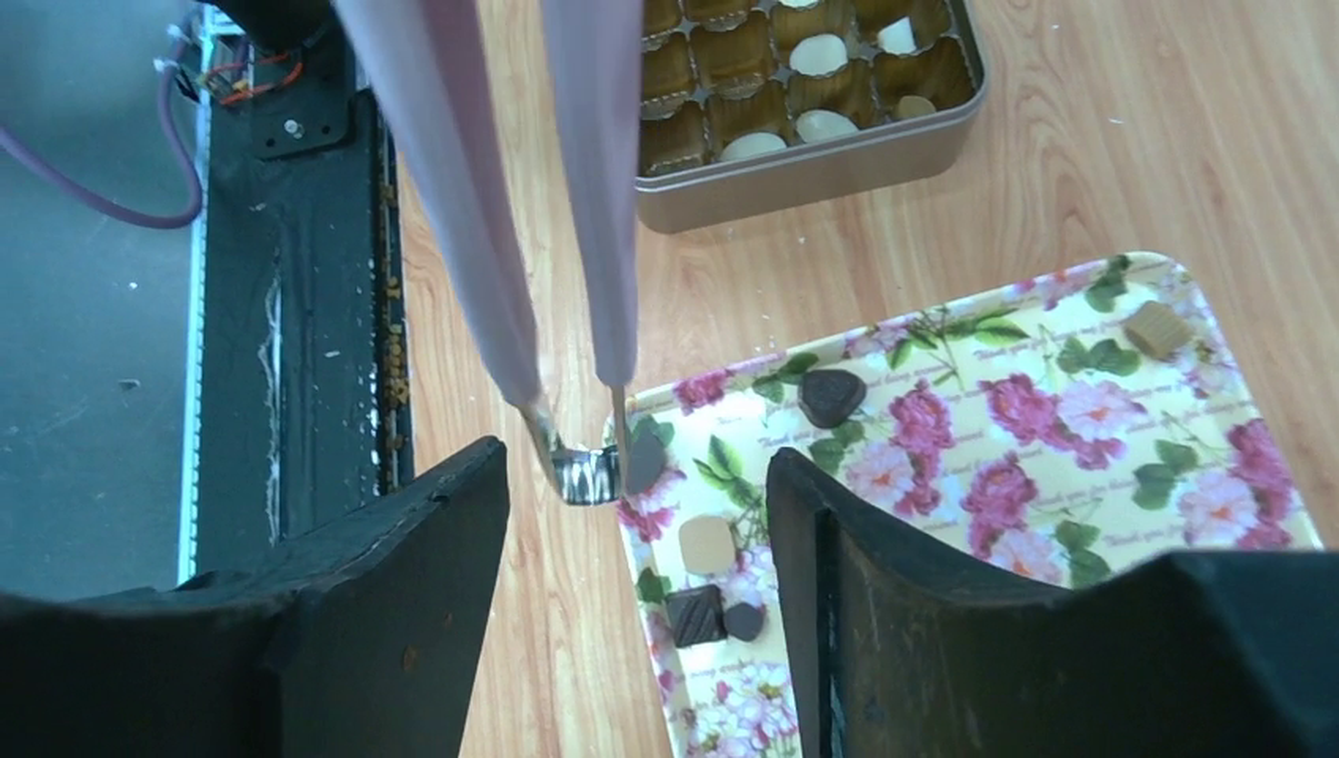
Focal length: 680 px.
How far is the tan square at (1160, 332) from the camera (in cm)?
30.9
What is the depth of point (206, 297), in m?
0.430
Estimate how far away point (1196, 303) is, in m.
0.314
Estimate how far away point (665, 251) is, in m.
0.385
